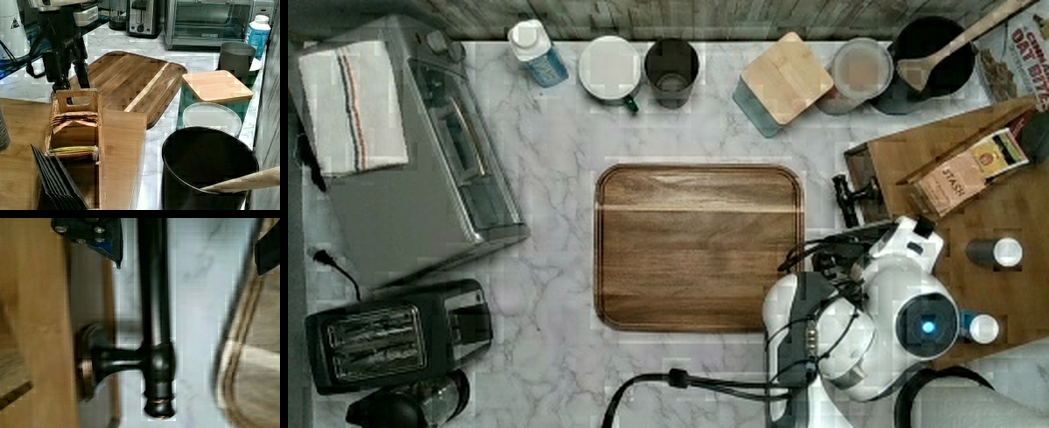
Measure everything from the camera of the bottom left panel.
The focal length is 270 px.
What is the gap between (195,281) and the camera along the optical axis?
0.848 feet

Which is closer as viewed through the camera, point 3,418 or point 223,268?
point 3,418

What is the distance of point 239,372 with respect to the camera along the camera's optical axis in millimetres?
251

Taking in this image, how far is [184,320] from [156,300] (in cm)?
8.8

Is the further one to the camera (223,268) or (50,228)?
(223,268)

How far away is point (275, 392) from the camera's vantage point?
9.81 inches

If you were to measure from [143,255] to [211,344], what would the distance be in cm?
12.4

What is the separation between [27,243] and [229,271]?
0.593ft

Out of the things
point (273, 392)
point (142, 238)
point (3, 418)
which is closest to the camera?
point (3, 418)

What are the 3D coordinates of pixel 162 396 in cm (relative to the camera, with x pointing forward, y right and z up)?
(19.0, 1.6, -5.1)

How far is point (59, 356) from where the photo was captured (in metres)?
0.150

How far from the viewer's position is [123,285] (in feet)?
0.885

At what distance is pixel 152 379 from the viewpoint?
7.45 inches

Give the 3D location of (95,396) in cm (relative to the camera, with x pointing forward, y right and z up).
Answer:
(19.1, -3.1, -5.2)

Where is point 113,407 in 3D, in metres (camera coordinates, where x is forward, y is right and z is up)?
(0.264, -0.026, -0.082)

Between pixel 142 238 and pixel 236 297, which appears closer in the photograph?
pixel 142 238

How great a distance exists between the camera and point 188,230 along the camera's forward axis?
0.254m

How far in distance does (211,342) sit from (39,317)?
0.561 feet

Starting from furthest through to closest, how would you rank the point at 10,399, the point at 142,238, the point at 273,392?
the point at 273,392
the point at 142,238
the point at 10,399

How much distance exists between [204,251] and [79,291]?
133 millimetres

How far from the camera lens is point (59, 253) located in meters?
0.143

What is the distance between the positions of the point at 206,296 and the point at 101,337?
115mm

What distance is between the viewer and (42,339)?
150mm
